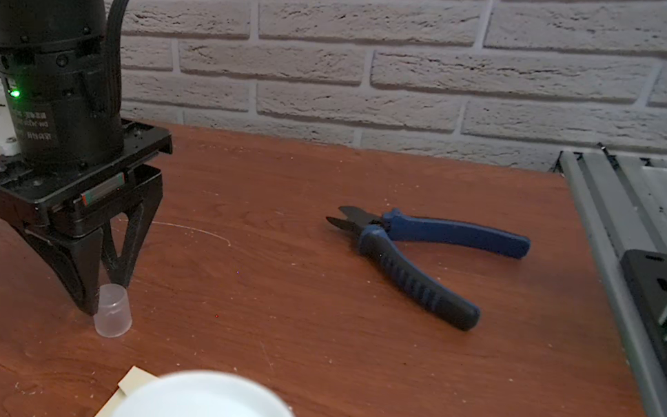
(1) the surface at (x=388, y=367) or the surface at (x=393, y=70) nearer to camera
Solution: The surface at (x=388, y=367).
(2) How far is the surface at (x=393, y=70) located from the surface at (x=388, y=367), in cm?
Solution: 40.6 centimetres.
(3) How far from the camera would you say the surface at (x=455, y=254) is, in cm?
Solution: 42.5 centimetres.
